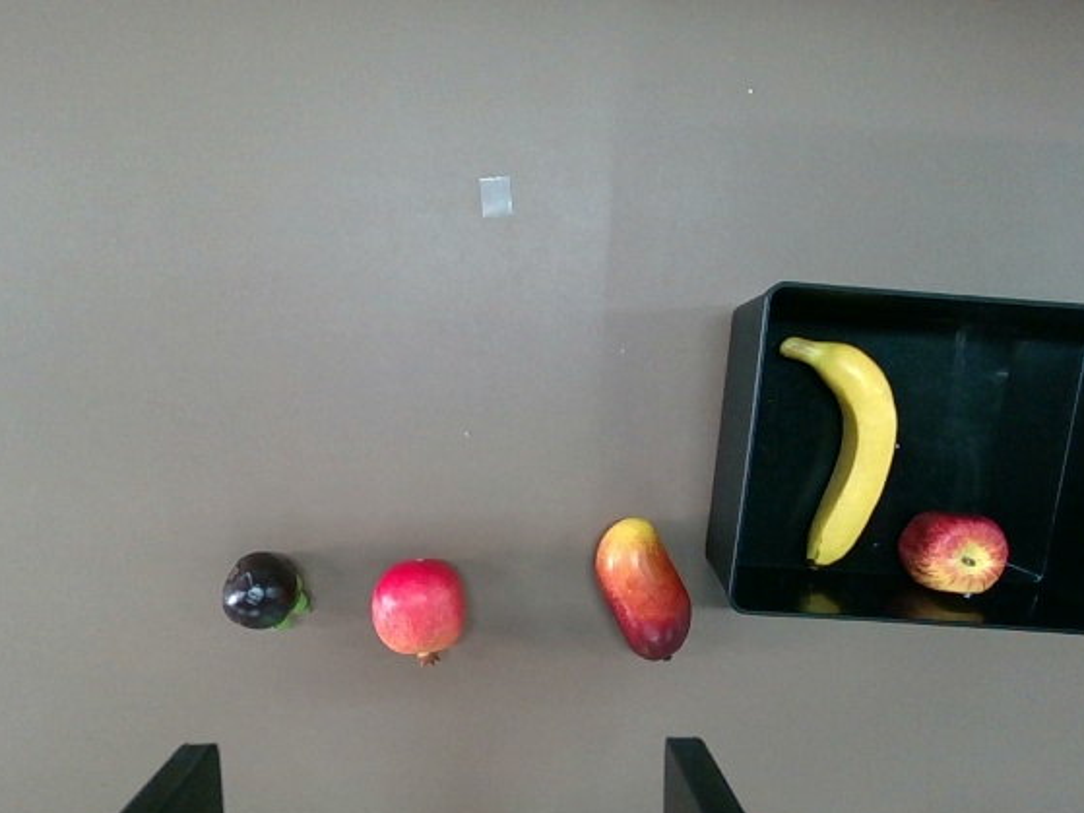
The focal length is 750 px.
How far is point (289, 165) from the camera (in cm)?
59.5
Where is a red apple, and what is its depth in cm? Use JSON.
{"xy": [951, 552], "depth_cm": 58.6}
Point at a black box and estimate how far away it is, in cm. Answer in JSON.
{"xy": [999, 383], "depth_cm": 62.6}
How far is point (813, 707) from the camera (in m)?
0.677
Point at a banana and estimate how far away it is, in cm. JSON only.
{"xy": [844, 367], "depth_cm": 59.1}
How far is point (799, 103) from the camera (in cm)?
58.9
